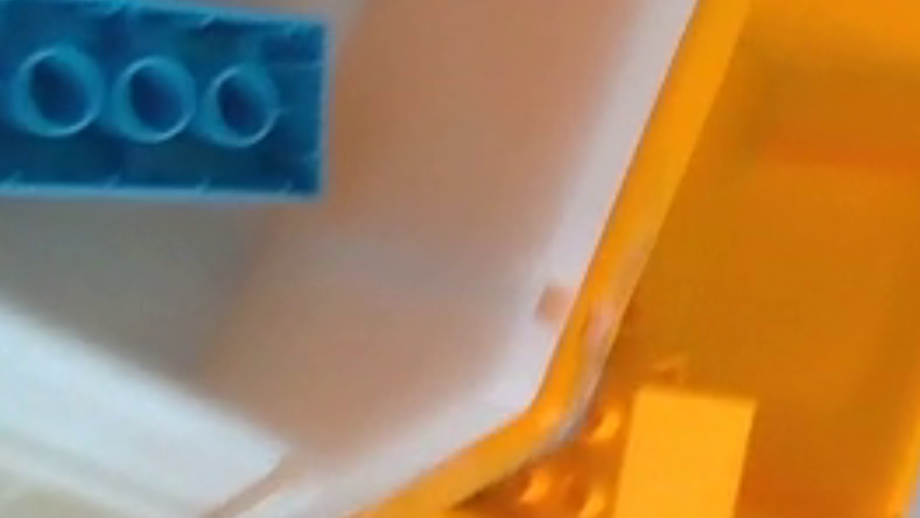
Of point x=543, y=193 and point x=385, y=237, point x=385, y=237 is lower.
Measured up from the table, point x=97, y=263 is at 0.0 cm.
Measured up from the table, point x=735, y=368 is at 2.5 cm.
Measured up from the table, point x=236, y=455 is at 4.3 cm.
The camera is 23.7 cm above the table.
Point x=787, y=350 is 3.8 cm above the table.
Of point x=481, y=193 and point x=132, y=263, point x=132, y=263 is lower.
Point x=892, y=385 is 6.9 cm above the table.
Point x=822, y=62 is 2.9 cm above the table.
